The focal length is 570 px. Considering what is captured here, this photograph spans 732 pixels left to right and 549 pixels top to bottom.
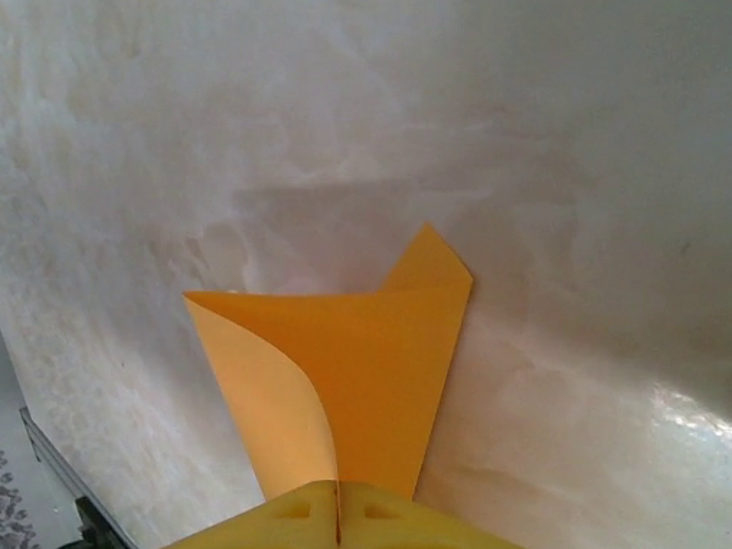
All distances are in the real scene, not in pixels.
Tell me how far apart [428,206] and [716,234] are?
0.053 metres

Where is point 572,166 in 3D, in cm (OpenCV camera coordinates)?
(3.4, -1.8, 9.6)

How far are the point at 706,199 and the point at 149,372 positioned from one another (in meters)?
0.260

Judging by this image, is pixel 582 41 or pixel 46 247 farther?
pixel 46 247

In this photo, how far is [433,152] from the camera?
4.55 inches

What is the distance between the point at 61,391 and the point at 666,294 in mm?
486

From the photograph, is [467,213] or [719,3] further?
[467,213]

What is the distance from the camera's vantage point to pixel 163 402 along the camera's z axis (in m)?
0.280

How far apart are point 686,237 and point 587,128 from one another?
2.2 cm

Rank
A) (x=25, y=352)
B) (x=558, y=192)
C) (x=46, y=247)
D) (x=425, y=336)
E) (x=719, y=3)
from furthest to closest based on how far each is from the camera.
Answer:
(x=25, y=352) → (x=46, y=247) → (x=425, y=336) → (x=558, y=192) → (x=719, y=3)

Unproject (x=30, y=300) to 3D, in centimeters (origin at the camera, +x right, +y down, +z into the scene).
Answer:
(-26.6, 2.0, 43.1)

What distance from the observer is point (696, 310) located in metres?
0.089

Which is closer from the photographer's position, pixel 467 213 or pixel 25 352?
pixel 467 213

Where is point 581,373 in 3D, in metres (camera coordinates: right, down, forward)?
(0.040, 0.019, 0.107)

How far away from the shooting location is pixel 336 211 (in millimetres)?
142

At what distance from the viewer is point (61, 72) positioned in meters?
0.242

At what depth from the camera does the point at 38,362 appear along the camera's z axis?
49.4 centimetres

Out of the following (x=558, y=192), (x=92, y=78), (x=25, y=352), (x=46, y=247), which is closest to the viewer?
(x=558, y=192)

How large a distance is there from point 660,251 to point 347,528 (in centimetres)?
6.3

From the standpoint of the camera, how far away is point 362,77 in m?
0.123

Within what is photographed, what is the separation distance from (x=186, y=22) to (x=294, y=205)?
64 millimetres

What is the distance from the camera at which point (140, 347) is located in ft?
0.918

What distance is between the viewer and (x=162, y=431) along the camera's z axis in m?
0.296
